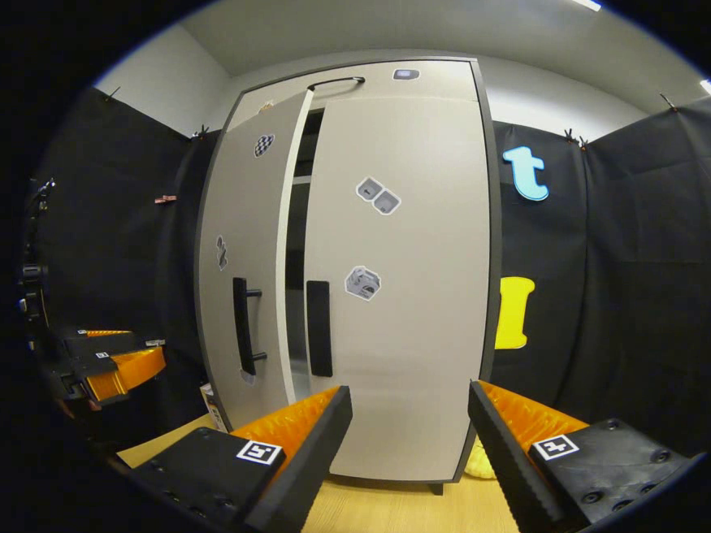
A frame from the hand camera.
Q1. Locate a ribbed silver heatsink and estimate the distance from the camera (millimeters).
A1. I don't see a ribbed silver heatsink.

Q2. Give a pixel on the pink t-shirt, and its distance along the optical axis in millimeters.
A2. I can't see the pink t-shirt here.

Q3. How far from the camera would you say the surface at <500, 148> is? Report lengths in millimeters.
A3. About 840 mm from the camera.

Q4. Point to the tall pale cabinet, then give the depth in millimeters.
A4. <401, 297>, 328 mm

Q5. what depth is the surface at <498, 286> at
Report lengths in millimeters.
A5. Roughly 298 mm.

